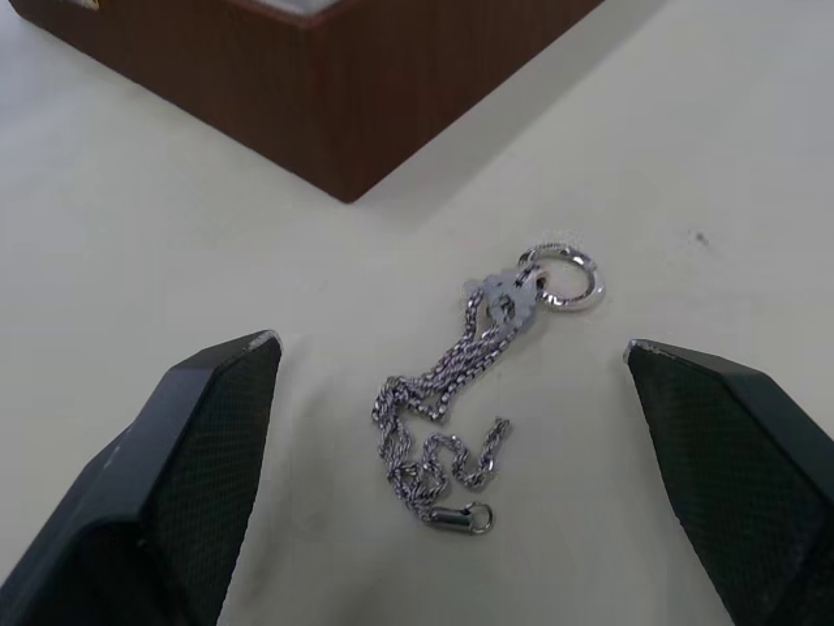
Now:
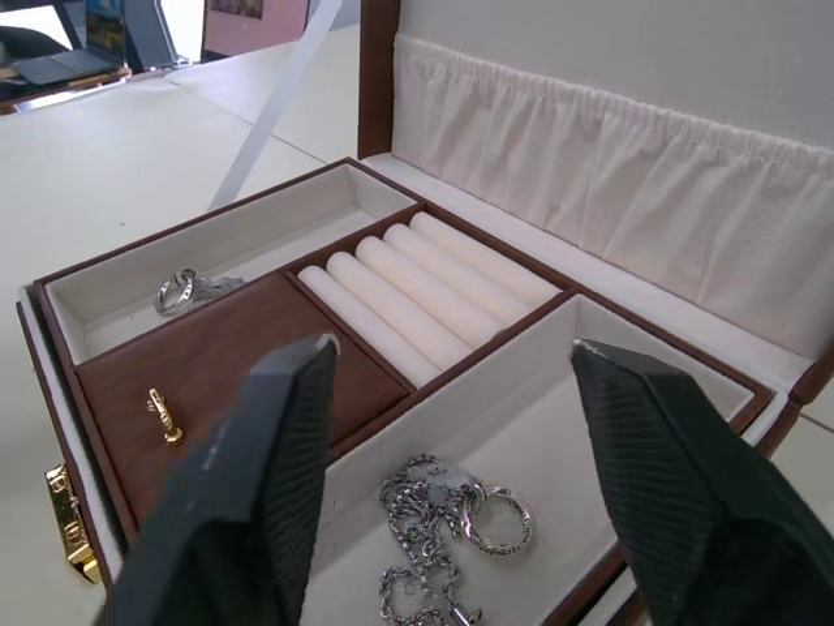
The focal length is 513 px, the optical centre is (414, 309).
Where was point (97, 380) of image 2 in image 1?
out of view
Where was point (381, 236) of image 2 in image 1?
out of view
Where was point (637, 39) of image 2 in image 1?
out of view
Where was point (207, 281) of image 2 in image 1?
out of view
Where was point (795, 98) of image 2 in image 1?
out of view
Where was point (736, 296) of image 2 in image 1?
out of view
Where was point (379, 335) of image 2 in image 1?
out of view
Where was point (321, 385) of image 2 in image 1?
on the gripper
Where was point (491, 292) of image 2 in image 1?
out of view
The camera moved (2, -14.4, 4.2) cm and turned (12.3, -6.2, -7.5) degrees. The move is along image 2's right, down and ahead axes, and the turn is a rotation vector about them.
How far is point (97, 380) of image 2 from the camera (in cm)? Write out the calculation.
In image 1: out of view, so can't triangulate
Depth ≈ 16.5 cm
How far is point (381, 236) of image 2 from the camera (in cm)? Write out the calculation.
In image 1: out of view, so can't triangulate
Depth ≈ 22.6 cm
